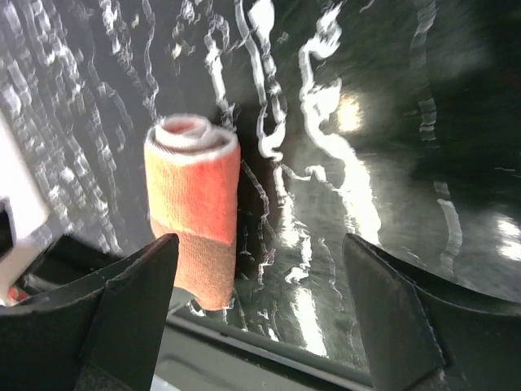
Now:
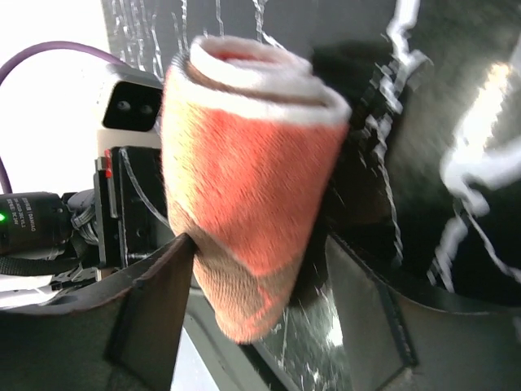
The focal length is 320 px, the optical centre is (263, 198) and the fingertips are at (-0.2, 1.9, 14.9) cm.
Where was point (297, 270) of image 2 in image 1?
[235, 249]
